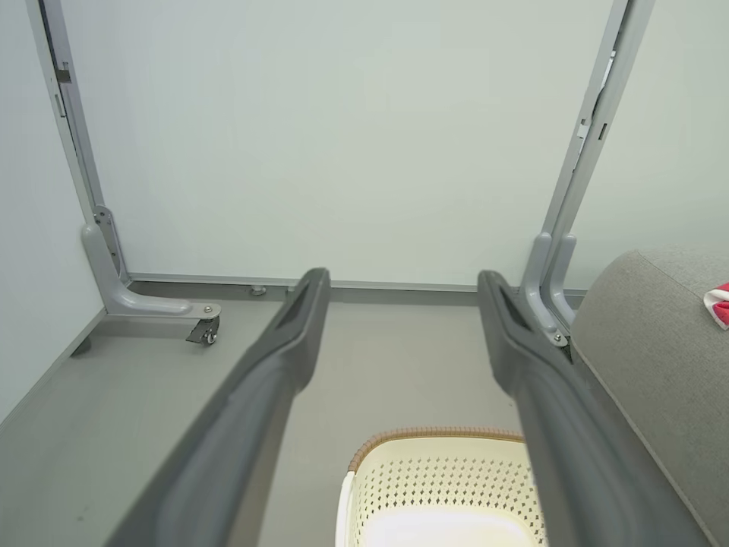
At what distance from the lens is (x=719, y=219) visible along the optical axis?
0.856 m

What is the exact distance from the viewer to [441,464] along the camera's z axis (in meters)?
0.507

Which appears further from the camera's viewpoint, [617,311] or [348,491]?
[617,311]

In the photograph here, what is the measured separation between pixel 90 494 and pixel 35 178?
462 mm

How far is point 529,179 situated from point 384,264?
0.374 meters

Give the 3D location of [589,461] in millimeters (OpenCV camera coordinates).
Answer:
(36, 30, 58)

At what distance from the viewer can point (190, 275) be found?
0.870 metres

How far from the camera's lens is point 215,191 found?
0.771 metres

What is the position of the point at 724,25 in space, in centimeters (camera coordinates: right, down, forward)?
(70.7, -48.9, 63.3)

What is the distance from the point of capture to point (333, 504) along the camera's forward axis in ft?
1.799

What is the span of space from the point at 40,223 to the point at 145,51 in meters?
0.329

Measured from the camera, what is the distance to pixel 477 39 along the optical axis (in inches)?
25.48

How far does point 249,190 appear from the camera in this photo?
77.3cm

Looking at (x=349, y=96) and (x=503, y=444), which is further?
(x=349, y=96)

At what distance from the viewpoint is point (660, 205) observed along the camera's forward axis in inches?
32.73

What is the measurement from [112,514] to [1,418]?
0.204 meters

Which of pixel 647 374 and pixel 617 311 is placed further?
pixel 617 311

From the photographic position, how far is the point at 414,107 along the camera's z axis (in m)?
0.703

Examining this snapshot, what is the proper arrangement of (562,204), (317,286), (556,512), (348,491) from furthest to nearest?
(562,204), (348,491), (317,286), (556,512)

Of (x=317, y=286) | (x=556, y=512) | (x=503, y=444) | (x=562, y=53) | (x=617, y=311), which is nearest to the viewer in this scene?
(x=556, y=512)

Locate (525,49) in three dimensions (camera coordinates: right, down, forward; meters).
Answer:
(0.299, -0.419, 0.656)

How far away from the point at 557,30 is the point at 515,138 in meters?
0.204

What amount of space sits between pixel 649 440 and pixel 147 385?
2.733ft
